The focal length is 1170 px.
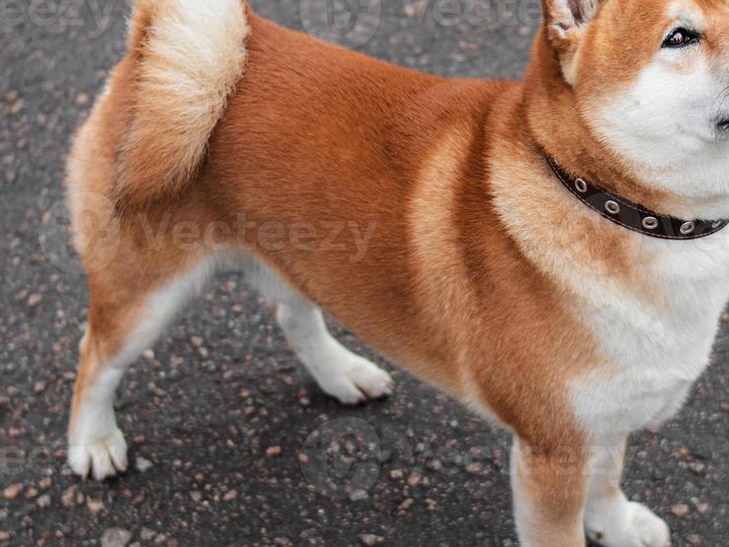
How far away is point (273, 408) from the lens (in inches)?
159

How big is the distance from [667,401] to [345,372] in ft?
4.31

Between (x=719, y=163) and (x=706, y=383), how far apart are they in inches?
59.4

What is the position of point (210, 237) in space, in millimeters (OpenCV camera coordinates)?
(-420, -99, 3217)

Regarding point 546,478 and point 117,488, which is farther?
point 117,488

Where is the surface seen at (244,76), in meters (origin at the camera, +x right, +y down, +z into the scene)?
(-0.32, -0.53, 3.13)

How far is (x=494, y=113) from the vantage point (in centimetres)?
293

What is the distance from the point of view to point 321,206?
9.83 ft

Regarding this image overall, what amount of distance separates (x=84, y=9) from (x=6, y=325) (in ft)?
5.87

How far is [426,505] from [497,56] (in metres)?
2.13

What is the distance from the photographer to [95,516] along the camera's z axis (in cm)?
376

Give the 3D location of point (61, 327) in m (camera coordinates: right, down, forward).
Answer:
(-1.10, 0.20, 4.30)

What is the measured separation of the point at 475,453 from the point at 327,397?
563 mm

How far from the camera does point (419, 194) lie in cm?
295

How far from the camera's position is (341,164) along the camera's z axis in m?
2.98

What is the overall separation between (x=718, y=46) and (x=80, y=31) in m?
3.52

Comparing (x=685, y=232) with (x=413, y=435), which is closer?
(x=685, y=232)

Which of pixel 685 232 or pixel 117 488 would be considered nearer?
pixel 685 232

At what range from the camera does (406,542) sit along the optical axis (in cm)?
361

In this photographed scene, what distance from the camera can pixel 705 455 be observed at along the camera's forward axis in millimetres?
3732

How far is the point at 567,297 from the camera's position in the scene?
2.75 meters
